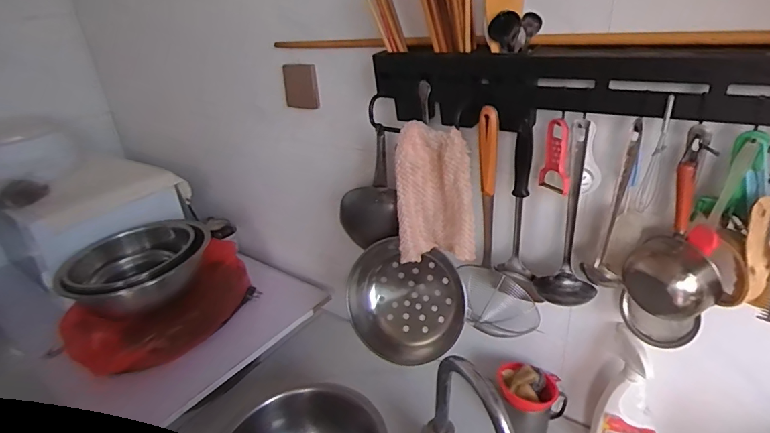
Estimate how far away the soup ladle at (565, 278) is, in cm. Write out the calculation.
Edge pixels: (575, 120), (582, 304)
Actual size ≈ 26.3 cm
Size in pixels = √((582 - 575)² + (304 - 120)²) = 184 px
Focal length ≈ 440 px
Distance = focal length × actual size / size in pixels = 440 × 26.3 / 184 = 62.9 cm
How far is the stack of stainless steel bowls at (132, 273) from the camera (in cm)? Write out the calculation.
Edge pixels: (57, 294), (211, 234)
Actual size ≈ 36.8 cm
Size in pixels = √((211 - 57)² + (294 - 234)²) = 165 px
Distance = focal length × actual size / size in pixels = 440 × 36.8 / 165 = 98.1 cm
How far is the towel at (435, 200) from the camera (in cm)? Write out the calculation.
Edge pixels: (410, 121), (419, 261)
Actual size ≈ 22.3 cm
Size in pixels = √((419 - 410)² + (261 - 121)²) = 140 px
Distance = focal length × actual size / size in pixels = 440 × 22.3 / 140 = 70.1 cm
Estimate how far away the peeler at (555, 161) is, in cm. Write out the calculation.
Edge pixels: (554, 118), (554, 191)
Actual size ≈ 9.9 cm
Size in pixels = 191 - 118 = 73 px
Distance = focal length × actual size / size in pixels = 440 × 9.9 / 73 = 59.7 cm
